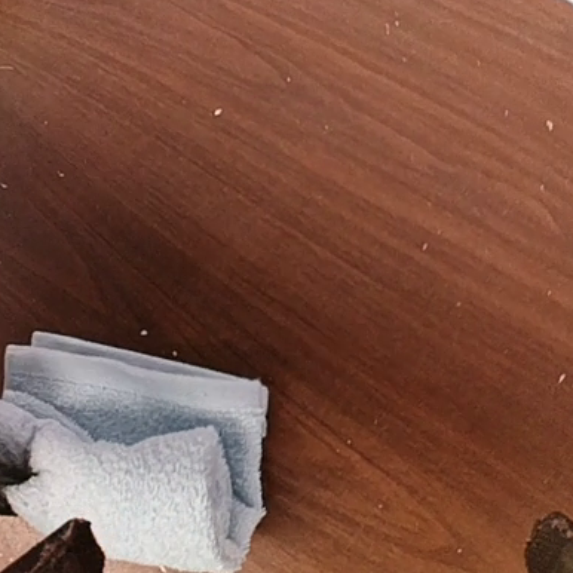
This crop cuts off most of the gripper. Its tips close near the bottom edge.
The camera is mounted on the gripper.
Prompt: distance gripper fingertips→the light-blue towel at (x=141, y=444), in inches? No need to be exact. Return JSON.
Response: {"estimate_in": 5}

